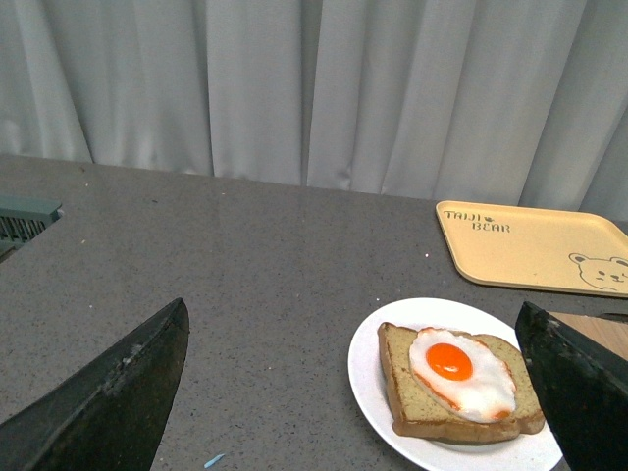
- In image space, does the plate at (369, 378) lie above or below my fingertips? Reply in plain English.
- The plate at (369, 378) appears below the fingertips in the shot.
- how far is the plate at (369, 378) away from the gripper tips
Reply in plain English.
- The fingertips are 293 millimetres from the plate.
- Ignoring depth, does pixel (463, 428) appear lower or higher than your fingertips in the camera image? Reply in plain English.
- Pixel (463, 428) is lower in the camera image.
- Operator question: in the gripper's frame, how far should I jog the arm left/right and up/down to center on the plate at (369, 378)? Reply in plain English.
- You'd move 43 millimetres right and 230 millimetres down.
